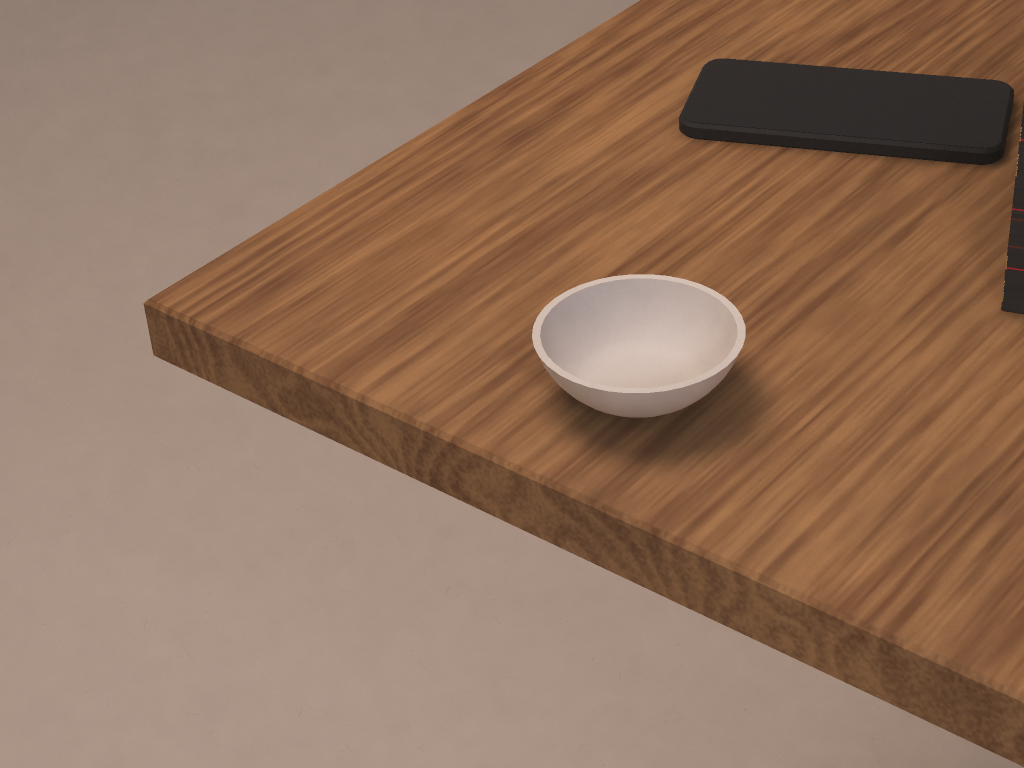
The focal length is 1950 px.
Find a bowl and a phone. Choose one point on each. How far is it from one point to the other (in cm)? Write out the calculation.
Bowl: pixel (639, 343), depth ~ 74.4 cm
Phone: pixel (850, 111), depth ~ 88.2 cm
Difference across the image ~ 15.0 cm
Depth difference = 88.2 - 74.4 = 13.8 cm
Straight-line distance = sqrt(difference across the image**2 + depth difference**2) = sqrt(15.0**2 + 13.8**2) = 20.4 cm
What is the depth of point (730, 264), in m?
0.797
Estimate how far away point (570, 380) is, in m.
0.691
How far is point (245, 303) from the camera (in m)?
0.793
